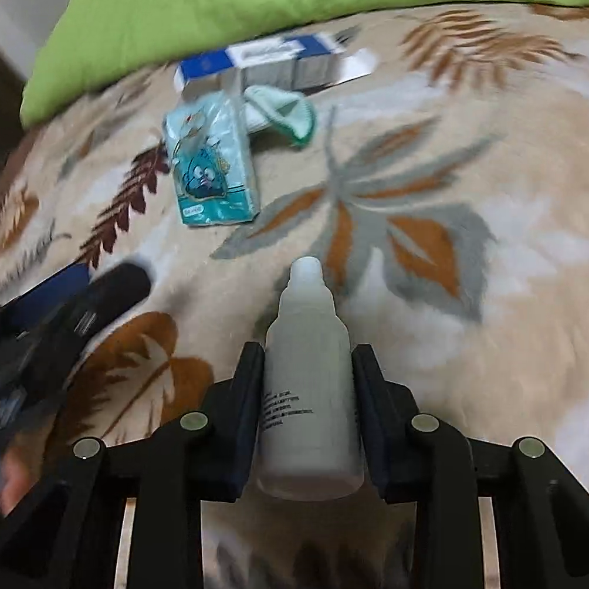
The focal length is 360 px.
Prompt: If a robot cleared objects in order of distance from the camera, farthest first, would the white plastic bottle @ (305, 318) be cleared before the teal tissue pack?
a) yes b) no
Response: b) no

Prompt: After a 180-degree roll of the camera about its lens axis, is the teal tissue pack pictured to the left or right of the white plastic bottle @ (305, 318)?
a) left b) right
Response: b) right

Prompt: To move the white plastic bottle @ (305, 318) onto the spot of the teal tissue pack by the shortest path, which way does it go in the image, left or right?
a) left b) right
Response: a) left

